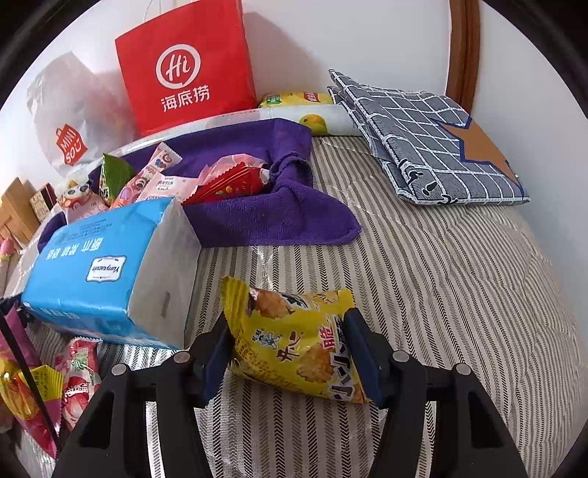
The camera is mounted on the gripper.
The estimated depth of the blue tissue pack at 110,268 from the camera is 8.6 centimetres.
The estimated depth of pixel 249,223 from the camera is 15.3 centimetres.
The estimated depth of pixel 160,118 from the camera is 30.2 centimetres.
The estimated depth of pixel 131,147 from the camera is 28.0 centimetres.
